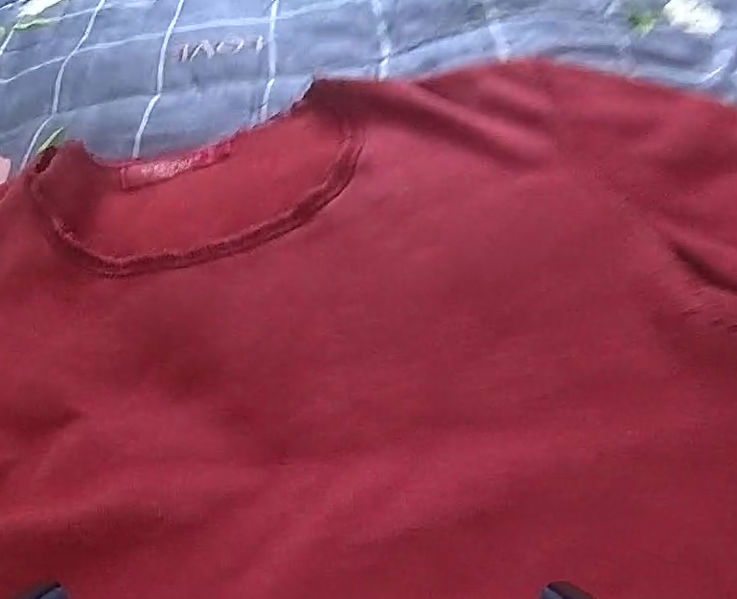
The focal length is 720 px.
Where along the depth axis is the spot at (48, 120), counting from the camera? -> I'd estimate 15.3 inches.
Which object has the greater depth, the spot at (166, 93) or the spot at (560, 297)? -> I think the spot at (166, 93).
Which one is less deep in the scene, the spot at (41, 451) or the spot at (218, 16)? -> Pretty sure it's the spot at (41, 451).
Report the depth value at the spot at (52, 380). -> The spot at (52, 380) sits about 10.4 inches away.
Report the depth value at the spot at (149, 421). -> It's about 10.0 inches away.
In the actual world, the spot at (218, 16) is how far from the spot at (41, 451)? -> Roughly 12.6 inches in a straight line.
